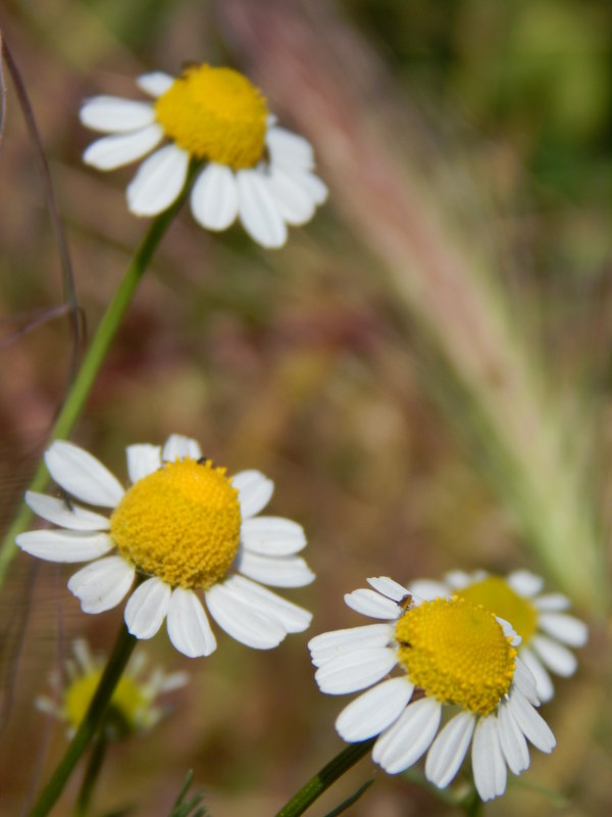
**Quick one: is the partially visible flower at bottom near column 432, row 686 under 40 mm wide? Format: JSON**
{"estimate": true}

**distance camera the partially visible flower at bottom near column 432, row 686
Use millimetres. Format: JSON**
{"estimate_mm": 113}

**Guess how far the white petal near column 64, row 544 is from the lens. Use millimetres. Format: JSON**
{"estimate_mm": 119}

**So how long's the daisy flower near column 172, row 545 (millimetres)? Format: JSON**
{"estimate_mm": 22}

